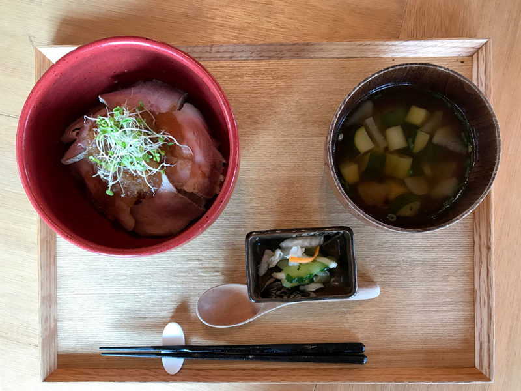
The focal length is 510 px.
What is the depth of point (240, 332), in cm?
43.9
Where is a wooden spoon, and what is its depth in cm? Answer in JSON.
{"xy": [245, 309], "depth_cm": 43.3}
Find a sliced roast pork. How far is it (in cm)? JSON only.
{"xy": [167, 186], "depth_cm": 39.1}
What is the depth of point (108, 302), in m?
0.443
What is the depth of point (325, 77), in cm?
44.1
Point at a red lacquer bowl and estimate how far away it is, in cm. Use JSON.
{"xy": [81, 97], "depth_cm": 39.7}
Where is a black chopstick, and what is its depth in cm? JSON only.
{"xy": [254, 356], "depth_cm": 42.9}
